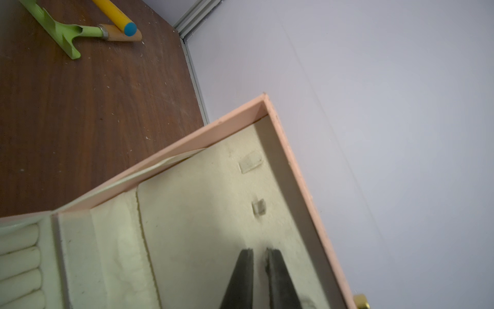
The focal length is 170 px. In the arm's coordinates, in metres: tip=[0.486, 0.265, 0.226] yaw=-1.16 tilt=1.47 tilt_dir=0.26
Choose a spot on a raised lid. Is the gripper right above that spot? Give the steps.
Raised lid: pixel (293, 166)
Going straight down, the gripper lands at: (140, 289)
Offset right in the picture ≈ -0.020 m (measured in the arm's xy plane; from this camera angle, the point appears right of the landing spot)
Offset up in the picture ≈ 0.025 m
Picture right, in the arm's axes = (cos(yaw), sin(yaw)) = (cos(-1.16), sin(-1.16)) = (0.399, -0.917)
Picture up, in the arm's axes = (-sin(yaw), cos(yaw)) = (0.917, 0.399)
Move = offset right × picture right + offset up × picture up = -0.020 × (0.399, -0.917) + 0.025 × (0.917, 0.399) = (0.015, 0.028) m
Goal = tip + move = (0.486, 0.265) + (0.015, 0.028) = (0.501, 0.293) m
Length of the move = √(0.015² + 0.028²) = 0.032 m
Lined up (within 0.02 m)? 0.032 ≥ 0.02, so no
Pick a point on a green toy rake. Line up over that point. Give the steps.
Green toy rake: pixel (66, 32)
Going straight down, the gripper lands at: (140, 289)
Offset right in the picture ≈ -0.216 m
Offset up in the picture ≈ 0.256 m
Picture right, in the arm's axes = (cos(yaw), sin(yaw)) = (cos(-1.16), sin(-1.16)) = (0.399, -0.917)
Picture up, in the arm's axes = (-sin(yaw), cos(yaw)) = (0.917, 0.399)
Move = offset right × picture right + offset up × picture up = -0.216 × (0.399, -0.917) + 0.256 × (0.917, 0.399) = (0.149, 0.300) m
Goal = tip + move = (0.486, 0.265) + (0.149, 0.300) = (0.635, 0.565) m
Length of the move = √(0.149² + 0.300²) = 0.335 m
Lined up already (within 0.02 m)? 0.335 ≥ 0.02, so no
